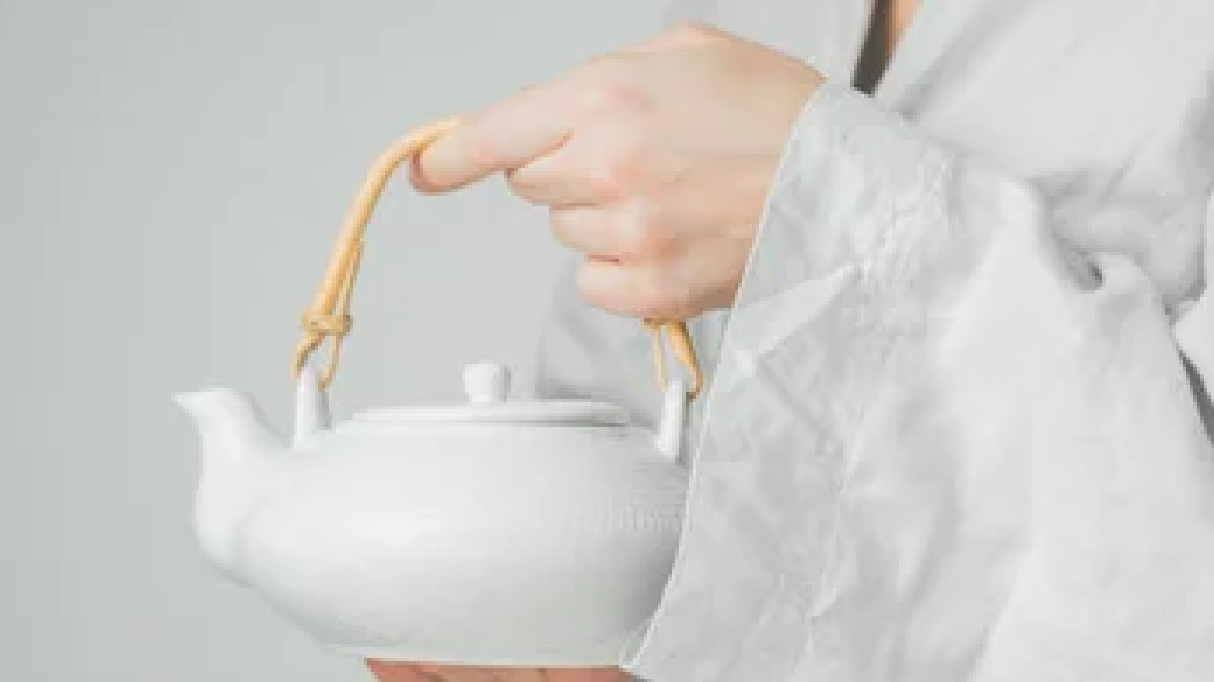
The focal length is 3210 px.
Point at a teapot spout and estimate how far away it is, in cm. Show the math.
Location: (229, 470)
Edges: (229, 389), (229, 575)
Apparent span = 575 - 389 = 186 px
Physical span ~ 5.9 cm
Depth = focal length * physical span / apparent span = 3210 * 5.9 / 186 = 101.8 cm
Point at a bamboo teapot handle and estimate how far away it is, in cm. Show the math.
Location: (351, 260)
Edges: (334, 257), (694, 347)
Apparent span = sqrt((694 - 334)**2 + (347 - 257)**2) = 371 px
Physical span ~ 12.0 cm
Depth = focal length * physical span / apparent span = 3210 * 12.0 / 371 = 103.8 cm
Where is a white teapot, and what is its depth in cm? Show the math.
Location: (446, 501)
Edges: (208, 459), (676, 536)
Apparent span = sqrt((676 - 208)**2 + (536 - 459)**2) = 474 px
Physical span ~ 14.4 cm
Depth = focal length * physical span / apparent span = 3210 * 14.4 / 474 = 97.5 cm
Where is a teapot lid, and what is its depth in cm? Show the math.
Location: (502, 407)
Edges: (358, 414), (631, 414)
Apparent span = 631 - 358 = 273 px
Physical span ~ 8.7 cm
Depth = focal length * physical span / apparent span = 3210 * 8.7 / 273 = 102.3 cm
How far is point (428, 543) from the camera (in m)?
0.959
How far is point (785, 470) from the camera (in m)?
0.972
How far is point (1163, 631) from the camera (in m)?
0.957
